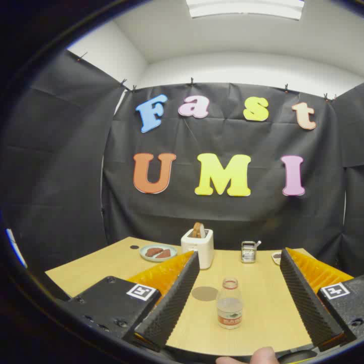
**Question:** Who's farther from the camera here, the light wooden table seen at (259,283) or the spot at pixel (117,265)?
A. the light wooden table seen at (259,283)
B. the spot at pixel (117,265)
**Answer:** B. the spot at pixel (117,265)

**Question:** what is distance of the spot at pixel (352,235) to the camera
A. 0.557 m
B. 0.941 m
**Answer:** A. 0.557 m

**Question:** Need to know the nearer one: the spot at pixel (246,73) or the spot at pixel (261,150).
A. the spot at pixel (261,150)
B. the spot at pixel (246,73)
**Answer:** A. the spot at pixel (261,150)

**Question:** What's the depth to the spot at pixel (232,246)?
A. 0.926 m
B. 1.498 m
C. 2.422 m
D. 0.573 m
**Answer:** A. 0.926 m

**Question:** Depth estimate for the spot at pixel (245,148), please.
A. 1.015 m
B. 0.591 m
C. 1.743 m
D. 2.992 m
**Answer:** A. 1.015 m

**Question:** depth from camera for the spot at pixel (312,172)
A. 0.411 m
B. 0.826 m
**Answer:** B. 0.826 m

